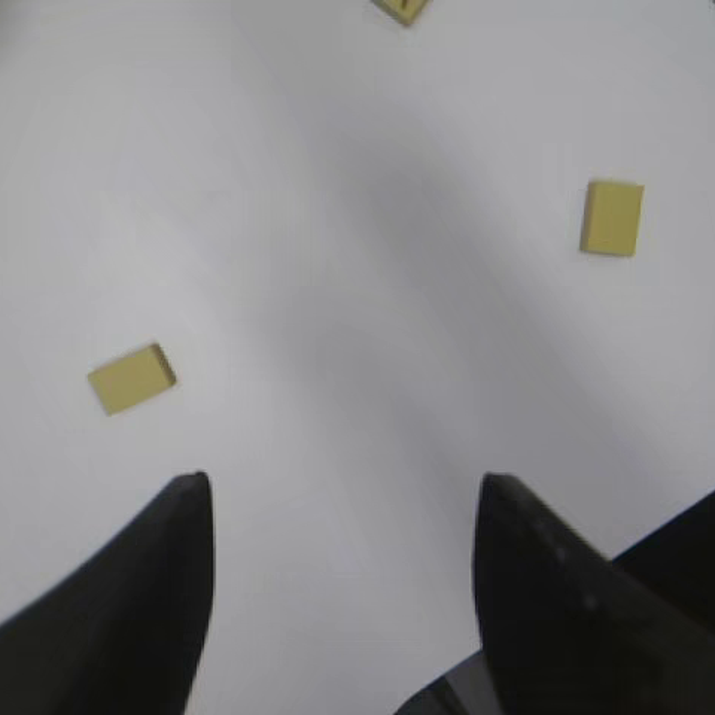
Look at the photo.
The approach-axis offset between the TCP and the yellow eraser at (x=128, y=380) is 7.8 inches.
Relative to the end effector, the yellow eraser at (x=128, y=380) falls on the left.
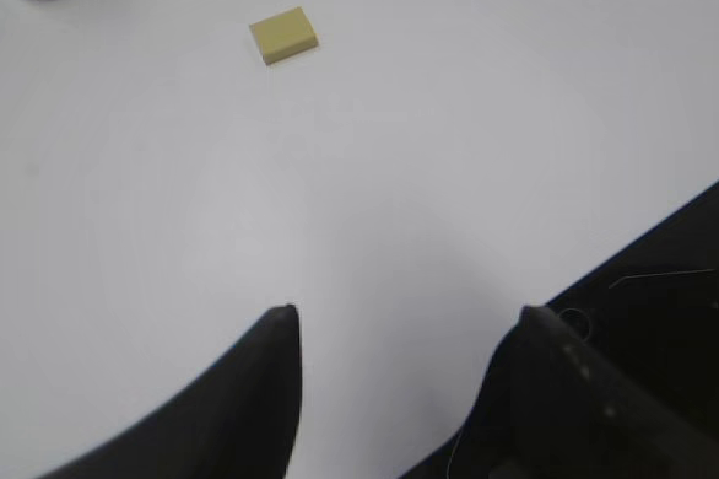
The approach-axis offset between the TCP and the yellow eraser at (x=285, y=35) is 9.6 inches.
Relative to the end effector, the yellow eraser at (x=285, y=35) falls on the left.
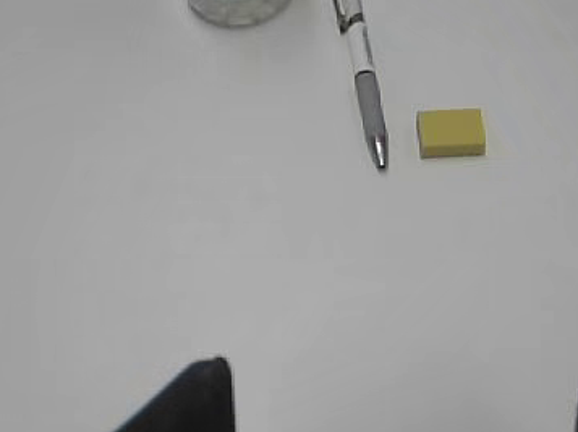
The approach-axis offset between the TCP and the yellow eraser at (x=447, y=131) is 10.7 inches.
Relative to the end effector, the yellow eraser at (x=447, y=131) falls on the right.
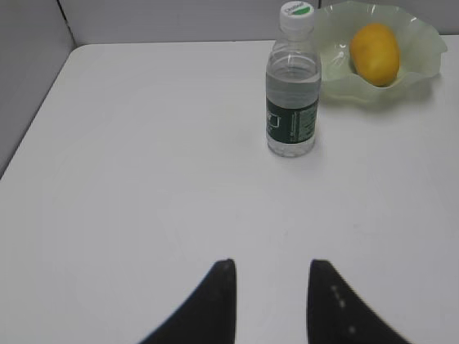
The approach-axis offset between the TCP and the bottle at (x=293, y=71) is 12.4 inches.
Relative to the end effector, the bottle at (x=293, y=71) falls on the right.
